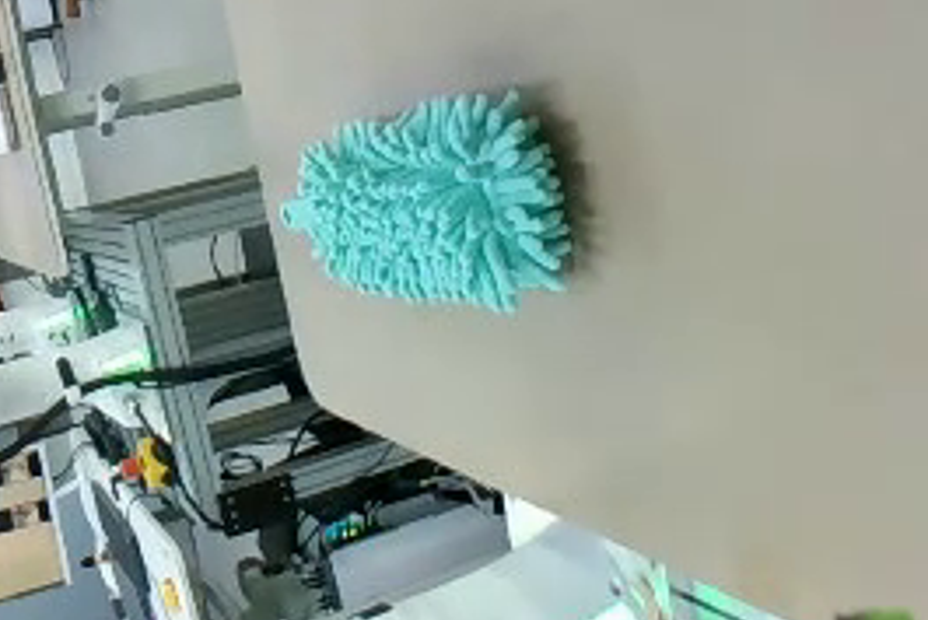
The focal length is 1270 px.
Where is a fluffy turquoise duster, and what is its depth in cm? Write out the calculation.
Position in the image: (432, 201)
Edges: (406, 114), (437, 297)
Span in pixels = √((437 − 406)² + (297 − 114)²) = 186 px
Physical span ≈ 10.3 cm
Distance from the camera = focal length × physical span ÷ span in pixels = 1270 × 10.3 ÷ 186 = 70.3 cm
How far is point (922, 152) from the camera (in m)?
0.414
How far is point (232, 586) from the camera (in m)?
2.575
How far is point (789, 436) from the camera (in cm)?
52.0
